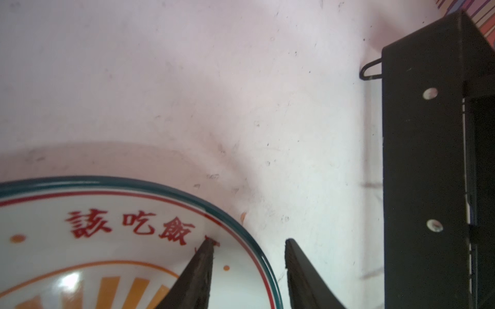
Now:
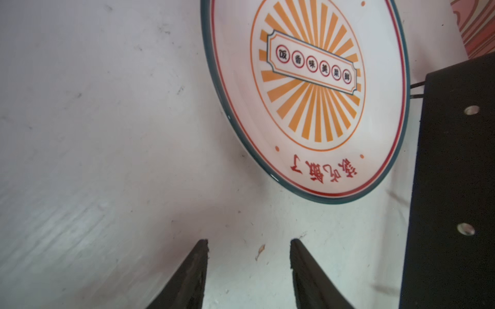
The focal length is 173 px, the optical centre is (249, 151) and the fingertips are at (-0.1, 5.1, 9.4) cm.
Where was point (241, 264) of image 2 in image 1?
out of view
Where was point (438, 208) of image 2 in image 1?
[408, 203]
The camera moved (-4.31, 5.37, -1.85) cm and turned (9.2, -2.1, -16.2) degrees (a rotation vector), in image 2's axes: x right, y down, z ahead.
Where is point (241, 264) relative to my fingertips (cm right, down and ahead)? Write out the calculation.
Same point in image 1: out of view, so can't triangulate
Estimated depth ~ 11.4 cm
Right of the camera ~ -0.5 cm
Down from the camera ~ 7.0 cm
From the fingertips = (right, down, depth) - fingertips = (-0.5, 7.0, 11.4) - (-0.1, 5.1, 9.4) = (-0.4, 1.9, 2.0) cm
If I closed now, would that point be between the fingertips? no
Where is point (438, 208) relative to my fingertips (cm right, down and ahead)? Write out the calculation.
Same point in image 1: (408, 203)
Lens distortion: small
With the camera's turn undone = (408, 203) rotated by (-9.2, 2.1, 16.2) degrees = (407, 288)
Shift in y = 288 - 208 = 80 px
Pixels from centre = 288 - 151 = 137 px
Depth = (focal length * move down - pixels from centre * move ahead) / shift = (173 * 5.37 - 137 * (-1.85)) / 80 = (929.01 - (-253.45)) / 80 = 1182.46 / 80 = 14.8 cm
Right of the camera ~ 16.2 cm
Down from the camera ~ 4.5 cm
From the fingertips = (right, down, depth) - fingertips = (16.2, 4.5, 14.8) - (-0.1, 5.1, 9.4) = (16.3, -0.6, 5.4) cm
If I closed now, would that point be between the fingertips? no
